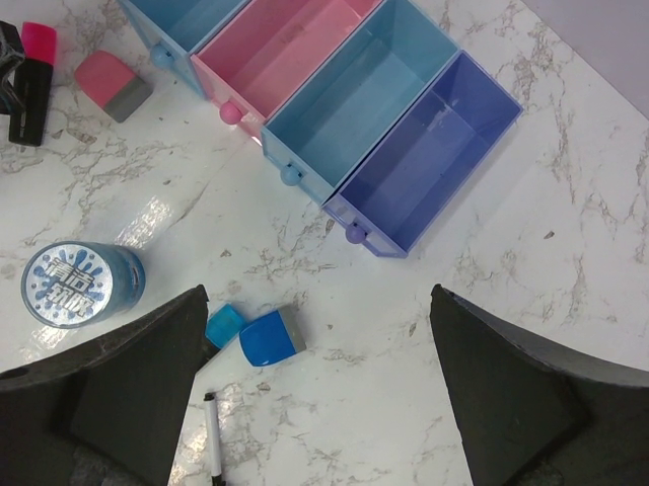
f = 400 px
Is the pink bin near (258, 61) still farther away than 10 centimetres along the line the tool tip is pointing?
Yes.
Where's the pink eraser near (104, 78) relative to the claw, left or right?
Left.
How far forward until the jaws are level with the pink eraser near (104, 78)? Use cm. No need to be exact.
25 centimetres.
Before grasping the pink bin near (258, 61), does the gripper need to go left?
Yes.
